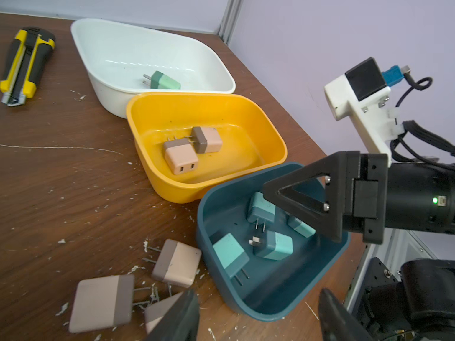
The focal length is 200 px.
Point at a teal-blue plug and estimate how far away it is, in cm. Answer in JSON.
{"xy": [273, 245], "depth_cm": 27.6}
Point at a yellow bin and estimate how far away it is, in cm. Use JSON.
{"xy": [163, 115], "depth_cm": 33.1}
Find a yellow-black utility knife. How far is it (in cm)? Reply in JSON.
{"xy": [31, 48], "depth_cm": 29.9}
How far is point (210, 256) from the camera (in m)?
0.215
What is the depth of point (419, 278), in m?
0.274
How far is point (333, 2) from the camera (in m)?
0.471
